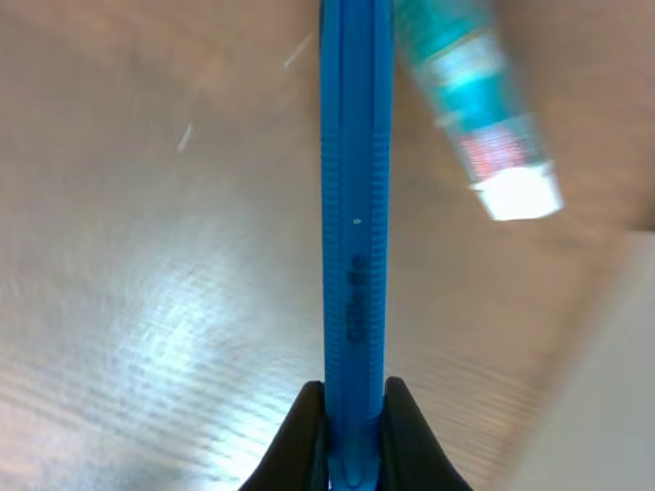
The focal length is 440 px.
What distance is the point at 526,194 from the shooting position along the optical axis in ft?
0.682

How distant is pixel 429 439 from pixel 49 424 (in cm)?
23.8

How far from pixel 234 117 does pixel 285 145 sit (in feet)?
0.089

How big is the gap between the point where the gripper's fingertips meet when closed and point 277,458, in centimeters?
3.5

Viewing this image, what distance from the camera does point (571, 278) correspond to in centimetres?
23.9

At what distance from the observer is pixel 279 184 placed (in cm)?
21.8

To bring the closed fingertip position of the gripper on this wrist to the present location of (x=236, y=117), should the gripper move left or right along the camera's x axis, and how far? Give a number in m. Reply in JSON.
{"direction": "left", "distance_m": 0.045}

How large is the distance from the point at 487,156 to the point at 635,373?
11.9cm

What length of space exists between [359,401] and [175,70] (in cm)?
18.8

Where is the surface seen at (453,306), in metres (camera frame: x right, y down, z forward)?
(0.068, 0.033, 0.236)

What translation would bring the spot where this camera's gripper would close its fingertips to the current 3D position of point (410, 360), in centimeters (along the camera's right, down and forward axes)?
(4.3, 2.9, 14.5)

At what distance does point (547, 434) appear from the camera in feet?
0.754

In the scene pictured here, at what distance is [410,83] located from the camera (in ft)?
0.700

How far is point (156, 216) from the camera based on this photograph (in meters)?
0.216

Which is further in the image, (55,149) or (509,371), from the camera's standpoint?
(509,371)

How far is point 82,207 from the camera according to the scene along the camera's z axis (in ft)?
0.699

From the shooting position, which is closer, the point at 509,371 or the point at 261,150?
the point at 261,150

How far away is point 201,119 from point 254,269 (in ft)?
0.250

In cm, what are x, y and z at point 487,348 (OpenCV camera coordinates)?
(8.9, 5.7, 24.2)

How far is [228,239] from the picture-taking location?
0.725 ft

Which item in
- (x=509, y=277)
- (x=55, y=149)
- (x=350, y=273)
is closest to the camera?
(x=350, y=273)

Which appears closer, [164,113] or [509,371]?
[164,113]

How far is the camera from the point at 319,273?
0.746 ft

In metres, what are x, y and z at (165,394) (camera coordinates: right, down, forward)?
(-0.084, 0.078, 0.233)

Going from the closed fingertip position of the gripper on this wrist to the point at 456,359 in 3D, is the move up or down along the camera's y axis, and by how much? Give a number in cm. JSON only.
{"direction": "down", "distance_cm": 2.9}

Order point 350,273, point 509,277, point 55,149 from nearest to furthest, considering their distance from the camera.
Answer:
point 350,273, point 55,149, point 509,277

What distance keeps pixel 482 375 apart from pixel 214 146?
188 millimetres
